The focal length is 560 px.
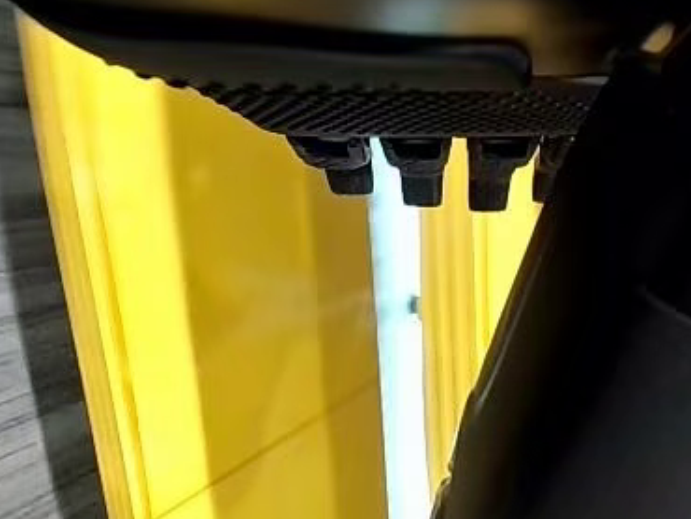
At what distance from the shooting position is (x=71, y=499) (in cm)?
83.9

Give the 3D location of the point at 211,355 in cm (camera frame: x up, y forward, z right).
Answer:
(-11.1, 69.9, -14.9)

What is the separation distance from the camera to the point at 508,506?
68mm

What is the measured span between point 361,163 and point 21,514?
0.81m

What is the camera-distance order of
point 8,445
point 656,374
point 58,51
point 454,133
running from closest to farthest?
point 656,374, point 454,133, point 58,51, point 8,445

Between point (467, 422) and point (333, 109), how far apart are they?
0.05 m

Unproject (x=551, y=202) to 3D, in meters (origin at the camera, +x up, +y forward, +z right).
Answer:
(0.007, 0.064, 0.024)

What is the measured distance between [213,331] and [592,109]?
668 mm

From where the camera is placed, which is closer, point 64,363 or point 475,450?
point 475,450

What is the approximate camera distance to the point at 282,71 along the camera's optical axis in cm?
6.9

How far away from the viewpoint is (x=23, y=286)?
75.9 centimetres

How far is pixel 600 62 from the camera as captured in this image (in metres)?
0.06

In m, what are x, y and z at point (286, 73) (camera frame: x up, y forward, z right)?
(0.022, 0.069, -0.007)

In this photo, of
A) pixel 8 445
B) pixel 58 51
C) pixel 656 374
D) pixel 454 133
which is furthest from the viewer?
pixel 8 445

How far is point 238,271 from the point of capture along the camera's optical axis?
70.9 centimetres

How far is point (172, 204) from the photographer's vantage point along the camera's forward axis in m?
0.63

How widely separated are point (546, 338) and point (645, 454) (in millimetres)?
17

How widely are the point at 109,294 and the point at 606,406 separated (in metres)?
0.59

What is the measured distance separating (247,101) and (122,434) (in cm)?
61.5

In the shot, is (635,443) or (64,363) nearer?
(635,443)

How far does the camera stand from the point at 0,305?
74.3cm

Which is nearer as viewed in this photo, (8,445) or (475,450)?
(475,450)

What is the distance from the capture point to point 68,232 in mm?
588
